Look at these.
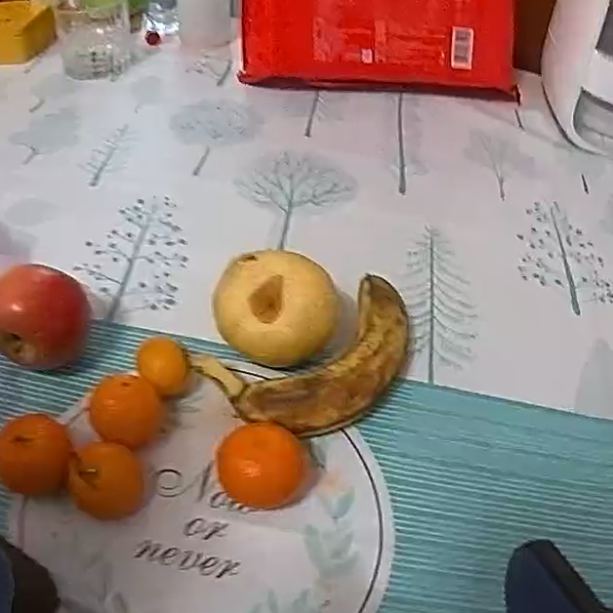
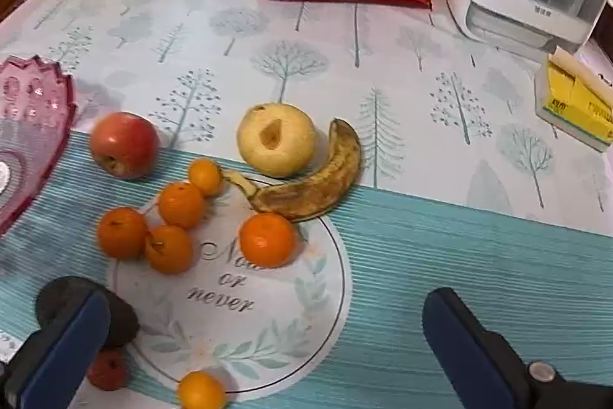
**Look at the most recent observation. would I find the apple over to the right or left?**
left

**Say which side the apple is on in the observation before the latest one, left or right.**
left

